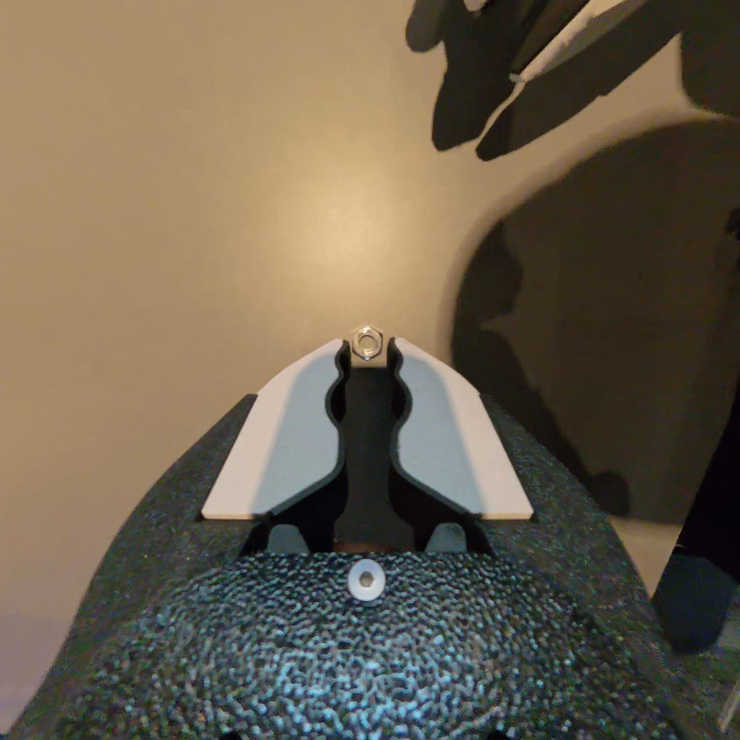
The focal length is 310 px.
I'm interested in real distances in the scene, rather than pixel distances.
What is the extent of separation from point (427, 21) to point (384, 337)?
129mm

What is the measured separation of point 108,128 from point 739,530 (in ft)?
1.21

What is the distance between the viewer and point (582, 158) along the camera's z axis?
0.448 ft

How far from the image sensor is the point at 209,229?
0.14 m

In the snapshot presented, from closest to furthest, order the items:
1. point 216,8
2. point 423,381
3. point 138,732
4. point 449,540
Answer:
point 138,732 < point 449,540 < point 423,381 < point 216,8

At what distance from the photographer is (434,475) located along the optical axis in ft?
0.23

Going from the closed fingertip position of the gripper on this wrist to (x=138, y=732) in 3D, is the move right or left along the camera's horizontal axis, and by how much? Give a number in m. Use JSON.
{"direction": "left", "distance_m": 0.027}

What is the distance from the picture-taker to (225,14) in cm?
12.3

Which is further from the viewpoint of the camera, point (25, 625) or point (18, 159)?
point (25, 625)

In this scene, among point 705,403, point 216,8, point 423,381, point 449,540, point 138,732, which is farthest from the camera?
point 705,403

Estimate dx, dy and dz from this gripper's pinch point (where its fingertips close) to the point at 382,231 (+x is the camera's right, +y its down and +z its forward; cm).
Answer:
(0.6, -5.2, -0.6)

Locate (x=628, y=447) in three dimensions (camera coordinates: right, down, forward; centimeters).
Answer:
(13.2, 4.0, 15.8)

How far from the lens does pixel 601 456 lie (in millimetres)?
158

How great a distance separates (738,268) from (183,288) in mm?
257

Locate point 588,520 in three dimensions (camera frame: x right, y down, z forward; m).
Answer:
(0.044, 0.031, 0.063)

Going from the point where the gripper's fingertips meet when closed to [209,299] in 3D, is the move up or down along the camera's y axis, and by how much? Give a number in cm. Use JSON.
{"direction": "up", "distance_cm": 2.2}

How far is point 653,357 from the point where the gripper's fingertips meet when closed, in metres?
0.14

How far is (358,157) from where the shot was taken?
0.13 metres

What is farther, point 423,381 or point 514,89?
point 514,89

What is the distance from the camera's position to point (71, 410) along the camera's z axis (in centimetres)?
14.4

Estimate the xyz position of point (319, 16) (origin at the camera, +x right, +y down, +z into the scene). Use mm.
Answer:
(-20, -142, 125)

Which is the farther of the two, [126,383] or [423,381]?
[126,383]

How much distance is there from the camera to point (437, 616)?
0.152 ft

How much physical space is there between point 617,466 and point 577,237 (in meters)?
0.12

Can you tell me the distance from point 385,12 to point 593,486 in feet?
0.77

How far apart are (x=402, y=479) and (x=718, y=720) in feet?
6.46

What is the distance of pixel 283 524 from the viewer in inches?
2.51
